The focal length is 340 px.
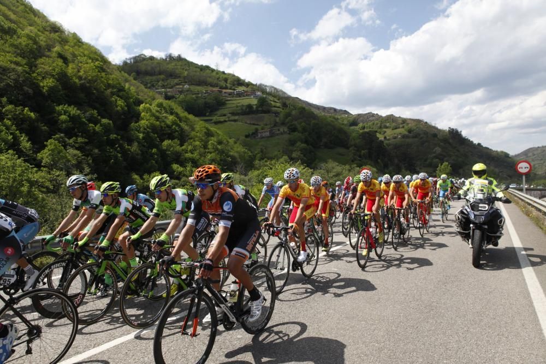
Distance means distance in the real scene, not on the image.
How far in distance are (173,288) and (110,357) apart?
145 centimetres

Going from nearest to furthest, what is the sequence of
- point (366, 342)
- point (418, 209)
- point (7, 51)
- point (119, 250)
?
1. point (366, 342)
2. point (119, 250)
3. point (418, 209)
4. point (7, 51)

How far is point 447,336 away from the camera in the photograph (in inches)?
151

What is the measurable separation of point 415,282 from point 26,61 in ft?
241

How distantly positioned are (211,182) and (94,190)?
288 cm

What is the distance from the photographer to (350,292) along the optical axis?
17.9 feet

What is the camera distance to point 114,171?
5875cm

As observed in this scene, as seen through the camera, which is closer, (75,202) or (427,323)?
(427,323)

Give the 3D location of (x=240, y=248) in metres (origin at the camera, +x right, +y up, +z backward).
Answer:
(-0.38, -0.78, -3.95)

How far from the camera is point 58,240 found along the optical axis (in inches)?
233

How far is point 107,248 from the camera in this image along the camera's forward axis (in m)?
4.68

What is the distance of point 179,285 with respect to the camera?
4.96 meters

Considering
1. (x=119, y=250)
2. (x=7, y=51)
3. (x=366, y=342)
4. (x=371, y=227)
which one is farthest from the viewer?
(x=7, y=51)

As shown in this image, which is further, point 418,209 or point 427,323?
point 418,209

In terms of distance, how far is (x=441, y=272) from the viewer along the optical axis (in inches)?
252

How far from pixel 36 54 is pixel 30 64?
4.52 metres

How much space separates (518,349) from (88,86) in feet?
258

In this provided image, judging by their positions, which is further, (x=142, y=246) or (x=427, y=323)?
(x=142, y=246)

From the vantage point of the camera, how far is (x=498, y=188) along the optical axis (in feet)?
24.8

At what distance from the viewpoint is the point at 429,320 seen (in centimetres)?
429

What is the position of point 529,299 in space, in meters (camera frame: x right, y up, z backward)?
(3.69, -1.69, -4.83)

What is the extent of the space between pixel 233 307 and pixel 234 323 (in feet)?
0.58

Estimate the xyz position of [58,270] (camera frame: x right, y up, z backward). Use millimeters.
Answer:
(-3050, -1259, -4785)
